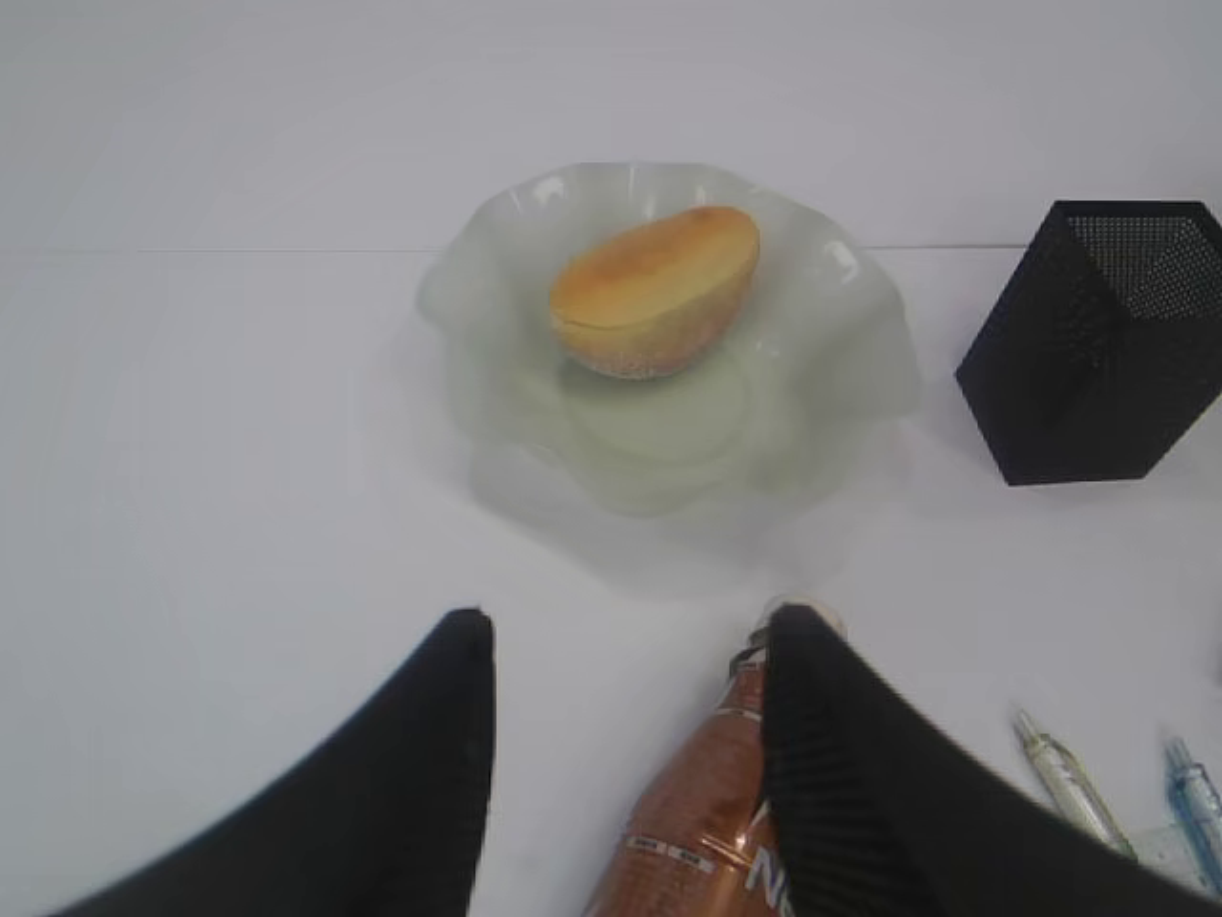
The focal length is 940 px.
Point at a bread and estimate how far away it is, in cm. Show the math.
Location: (642, 304)
Opposite edges: (631, 229), (695, 359)
Size in the image = sqrt((695 - 631)^2 + (359 - 229)^2) = 145 px
Actual size ≈ 6.6 cm
Depth = focal length * actual size / size in the image = 940 * 6.6 / 145 = 42.8 cm
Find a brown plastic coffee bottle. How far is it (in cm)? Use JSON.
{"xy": [697, 845], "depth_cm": 26.7}
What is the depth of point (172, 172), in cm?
52.1
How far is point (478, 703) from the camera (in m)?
0.107
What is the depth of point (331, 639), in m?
0.357
